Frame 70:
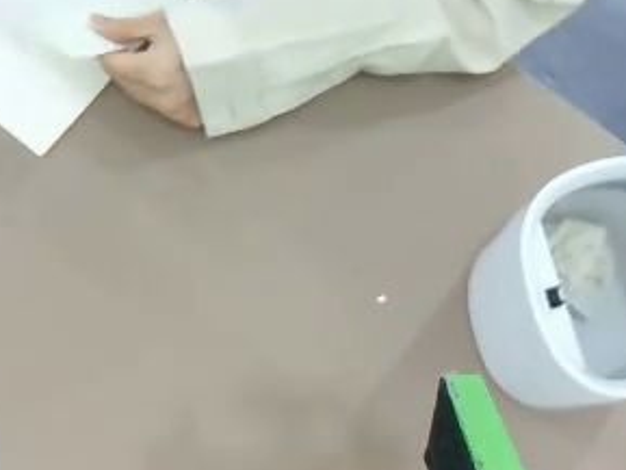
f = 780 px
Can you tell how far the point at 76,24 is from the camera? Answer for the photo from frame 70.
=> ~57.8cm.
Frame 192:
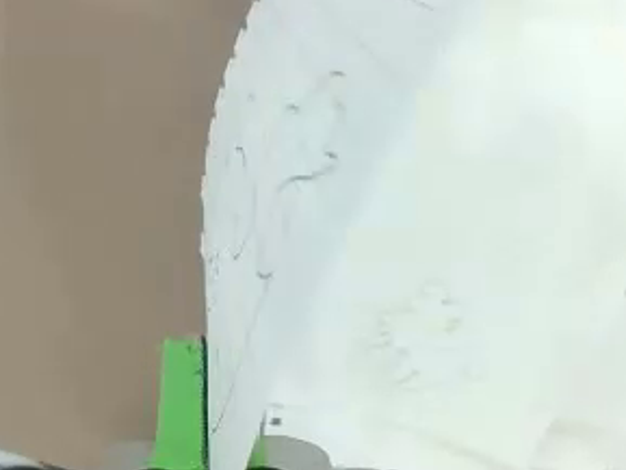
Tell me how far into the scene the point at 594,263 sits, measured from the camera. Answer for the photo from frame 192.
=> ~31.3cm.
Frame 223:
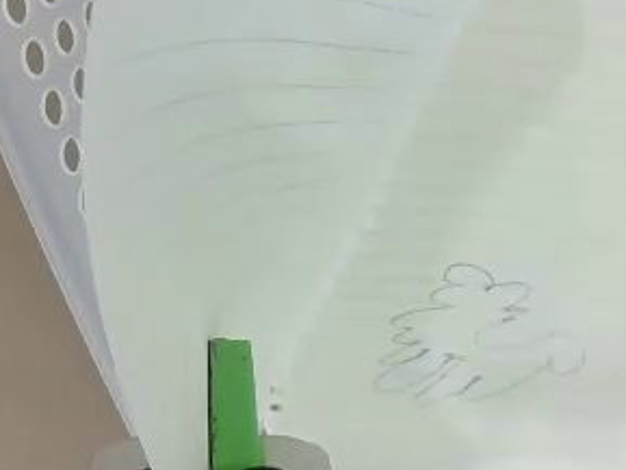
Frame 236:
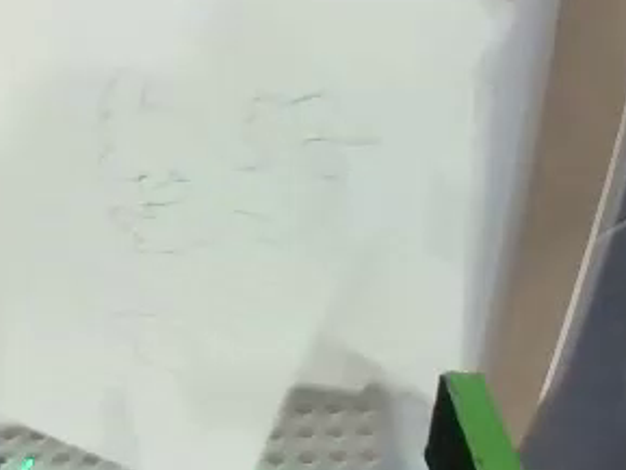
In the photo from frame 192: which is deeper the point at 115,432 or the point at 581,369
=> The point at 115,432.
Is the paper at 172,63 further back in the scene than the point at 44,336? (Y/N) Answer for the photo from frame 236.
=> N.
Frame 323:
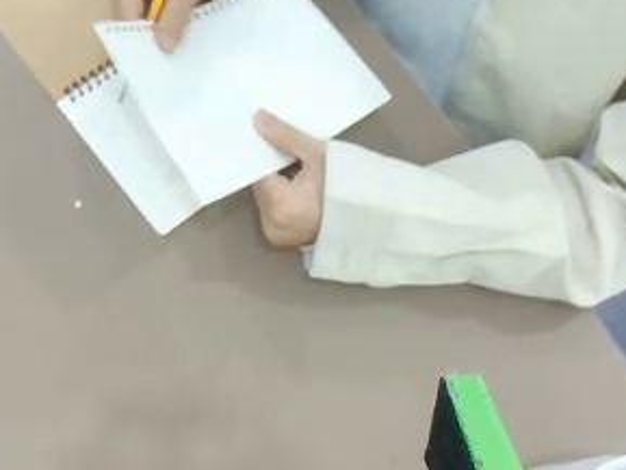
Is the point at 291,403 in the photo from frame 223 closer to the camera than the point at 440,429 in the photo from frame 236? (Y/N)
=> N.
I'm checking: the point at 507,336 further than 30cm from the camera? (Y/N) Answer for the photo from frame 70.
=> Y.
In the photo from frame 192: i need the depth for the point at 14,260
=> ~37.1cm.
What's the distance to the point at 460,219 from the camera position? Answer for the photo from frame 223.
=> ~19.5cm.
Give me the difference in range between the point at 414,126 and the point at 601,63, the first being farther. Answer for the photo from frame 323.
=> ~11.0cm.
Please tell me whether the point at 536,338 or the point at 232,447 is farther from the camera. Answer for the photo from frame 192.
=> The point at 536,338.
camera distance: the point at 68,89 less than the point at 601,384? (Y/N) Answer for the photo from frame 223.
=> Y.
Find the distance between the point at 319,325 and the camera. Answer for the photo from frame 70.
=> ~53.4cm.
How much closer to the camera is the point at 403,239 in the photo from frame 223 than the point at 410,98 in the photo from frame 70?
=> 37.6cm.
